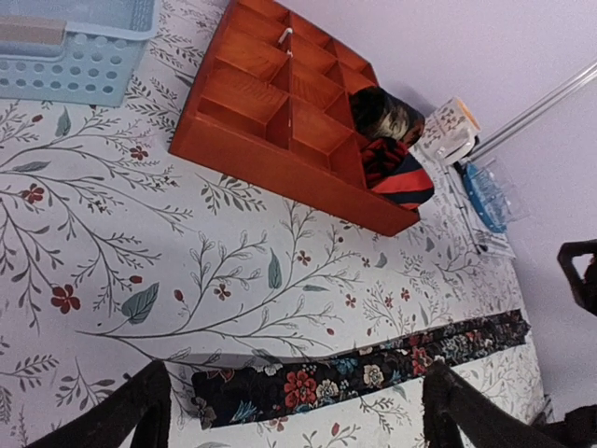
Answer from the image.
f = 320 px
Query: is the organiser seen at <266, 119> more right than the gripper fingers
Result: No.
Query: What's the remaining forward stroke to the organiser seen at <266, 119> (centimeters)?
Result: 27.4cm.
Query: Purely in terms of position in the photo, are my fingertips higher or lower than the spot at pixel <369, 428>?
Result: Higher.
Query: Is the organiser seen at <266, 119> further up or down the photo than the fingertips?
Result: Up.
